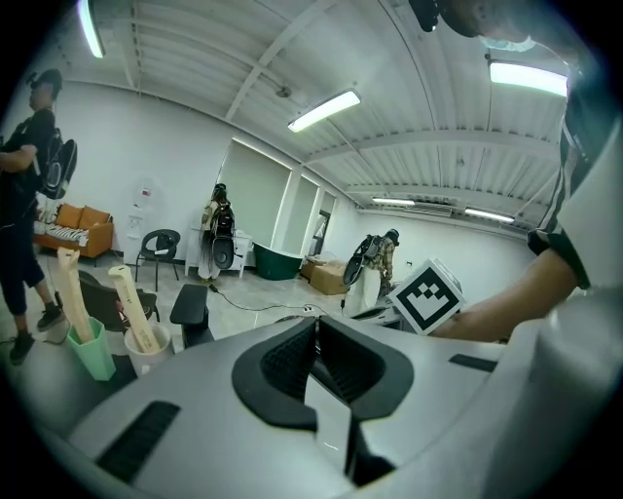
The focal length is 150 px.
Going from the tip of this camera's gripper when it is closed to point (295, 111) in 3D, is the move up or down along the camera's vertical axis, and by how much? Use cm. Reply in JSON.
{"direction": "up", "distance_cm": 212.7}

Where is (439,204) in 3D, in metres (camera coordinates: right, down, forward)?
(3.189, -1.096, 2.966)

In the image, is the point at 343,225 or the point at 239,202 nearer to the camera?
the point at 239,202

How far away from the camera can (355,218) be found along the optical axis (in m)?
4.86

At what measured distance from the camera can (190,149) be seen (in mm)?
1778

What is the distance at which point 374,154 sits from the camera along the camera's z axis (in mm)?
2387

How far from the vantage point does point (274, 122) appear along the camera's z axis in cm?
208.3

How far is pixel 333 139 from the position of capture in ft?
7.59

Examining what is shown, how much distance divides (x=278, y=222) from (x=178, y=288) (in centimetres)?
239.4

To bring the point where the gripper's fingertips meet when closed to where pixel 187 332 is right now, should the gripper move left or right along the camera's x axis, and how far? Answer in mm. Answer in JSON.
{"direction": "left", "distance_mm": 190}

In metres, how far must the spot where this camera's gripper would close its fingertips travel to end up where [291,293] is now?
2.59

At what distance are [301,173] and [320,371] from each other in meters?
3.80

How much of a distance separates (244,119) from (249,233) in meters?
2.24

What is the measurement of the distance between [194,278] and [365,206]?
193.31 inches

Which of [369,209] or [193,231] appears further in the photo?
[369,209]

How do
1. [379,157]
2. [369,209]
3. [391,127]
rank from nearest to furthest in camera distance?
[391,127]
[379,157]
[369,209]

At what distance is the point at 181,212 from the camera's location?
1.98 meters

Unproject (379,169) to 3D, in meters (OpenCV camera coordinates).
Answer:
(1.432, -1.705, 2.821)

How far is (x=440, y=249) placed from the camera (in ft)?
10.72

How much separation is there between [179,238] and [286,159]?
107.90 inches

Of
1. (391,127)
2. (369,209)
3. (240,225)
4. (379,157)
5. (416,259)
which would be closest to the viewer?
(391,127)

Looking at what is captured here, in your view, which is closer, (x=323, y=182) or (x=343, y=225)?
(x=323, y=182)

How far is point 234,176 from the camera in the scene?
249.9 cm

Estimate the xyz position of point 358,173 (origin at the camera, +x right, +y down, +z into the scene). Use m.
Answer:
(1.117, -1.807, 3.309)

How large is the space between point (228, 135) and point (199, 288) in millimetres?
3228

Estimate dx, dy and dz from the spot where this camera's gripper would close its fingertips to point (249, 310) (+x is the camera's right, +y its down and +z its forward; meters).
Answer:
(-0.813, 0.746, 1.592)

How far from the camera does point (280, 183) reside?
10.542ft
